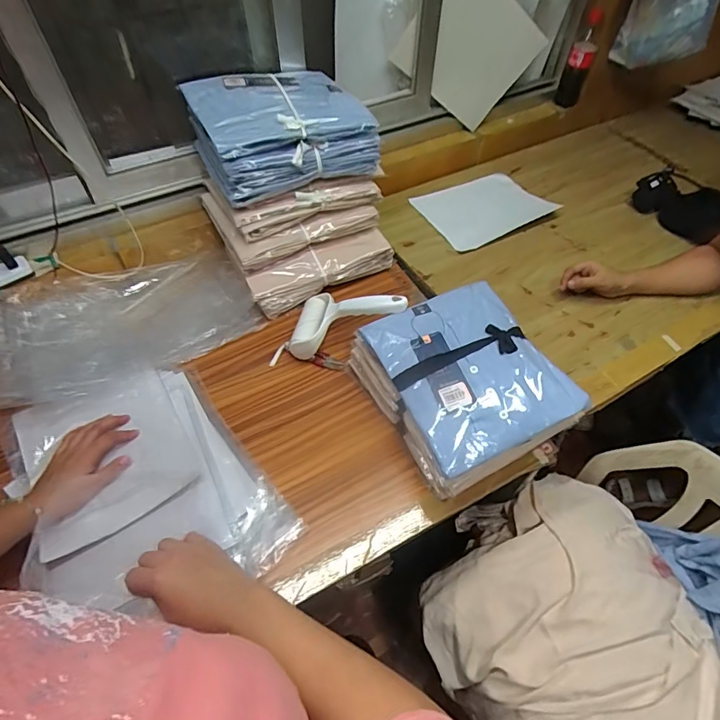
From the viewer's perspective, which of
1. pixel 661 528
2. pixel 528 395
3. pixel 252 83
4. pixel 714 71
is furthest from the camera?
pixel 714 71

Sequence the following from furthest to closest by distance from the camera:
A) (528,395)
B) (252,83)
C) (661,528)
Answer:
(661,528) → (252,83) → (528,395)

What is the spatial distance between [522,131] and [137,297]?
0.968 metres

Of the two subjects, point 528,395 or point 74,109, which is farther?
point 74,109

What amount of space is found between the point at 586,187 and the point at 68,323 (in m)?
1.093

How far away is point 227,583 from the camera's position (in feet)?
1.379

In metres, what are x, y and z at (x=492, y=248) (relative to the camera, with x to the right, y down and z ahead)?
(0.263, -0.222, 0.890)

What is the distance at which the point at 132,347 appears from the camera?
0.701 m

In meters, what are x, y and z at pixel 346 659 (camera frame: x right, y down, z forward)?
(-0.011, 0.235, 0.352)

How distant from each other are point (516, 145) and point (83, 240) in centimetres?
98.7

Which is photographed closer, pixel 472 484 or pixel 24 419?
pixel 472 484

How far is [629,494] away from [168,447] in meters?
1.462

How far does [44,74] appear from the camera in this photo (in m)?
0.616

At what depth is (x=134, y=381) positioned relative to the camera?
0.681 meters

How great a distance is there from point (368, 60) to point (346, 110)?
0.898 feet

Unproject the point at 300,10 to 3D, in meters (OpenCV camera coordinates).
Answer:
(-0.097, -0.573, 0.733)

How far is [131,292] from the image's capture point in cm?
77.3

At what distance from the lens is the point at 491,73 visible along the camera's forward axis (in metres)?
0.970

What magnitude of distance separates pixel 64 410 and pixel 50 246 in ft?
0.977

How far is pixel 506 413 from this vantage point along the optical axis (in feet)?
1.796

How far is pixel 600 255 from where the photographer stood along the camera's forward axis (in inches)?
34.55

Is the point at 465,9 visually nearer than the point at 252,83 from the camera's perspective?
No

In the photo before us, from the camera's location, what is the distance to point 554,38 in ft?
3.392
